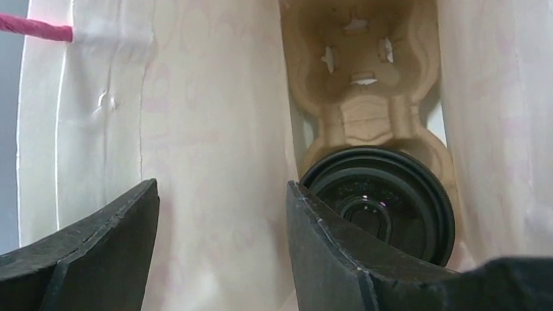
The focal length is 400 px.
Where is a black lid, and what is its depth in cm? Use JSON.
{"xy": [380, 189], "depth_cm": 21.2}
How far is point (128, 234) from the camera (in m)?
0.11
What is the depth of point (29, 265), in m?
0.07
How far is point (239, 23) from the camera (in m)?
0.24
